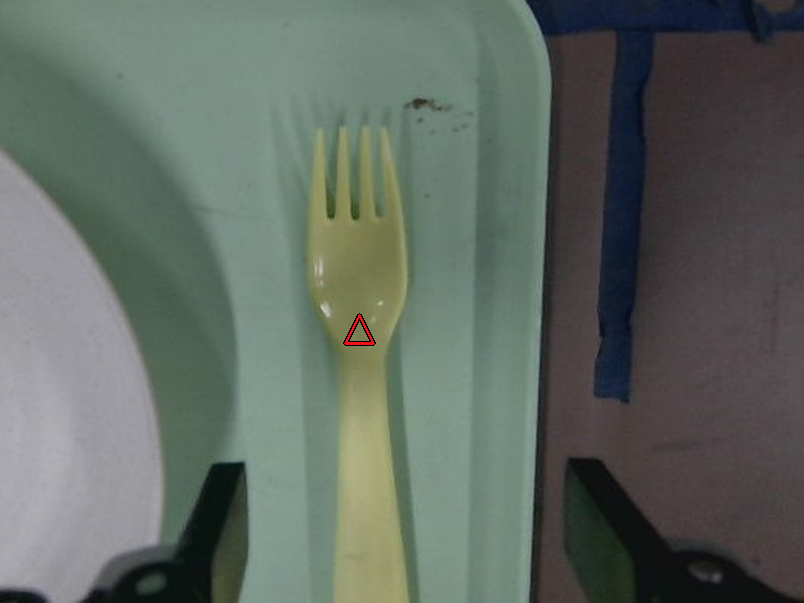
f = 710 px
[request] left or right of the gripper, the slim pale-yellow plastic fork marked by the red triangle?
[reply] left
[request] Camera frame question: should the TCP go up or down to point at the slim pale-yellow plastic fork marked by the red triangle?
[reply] up
